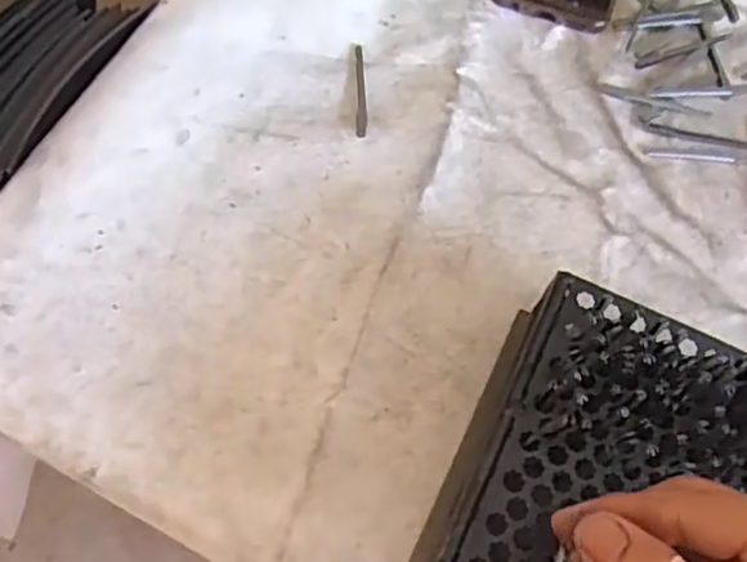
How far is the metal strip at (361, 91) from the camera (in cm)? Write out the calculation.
Opposite edges: (359, 44), (362, 137)
Real size ~ 5.4 cm
Size in the image = sqrt((362 - 359)**2 + (137 - 44)**2) = 93 px
Focal length ~ 750 px
Distance from the camera = focal length * real size / size in the image = 750 * 5.4 / 93 = 43.5 cm
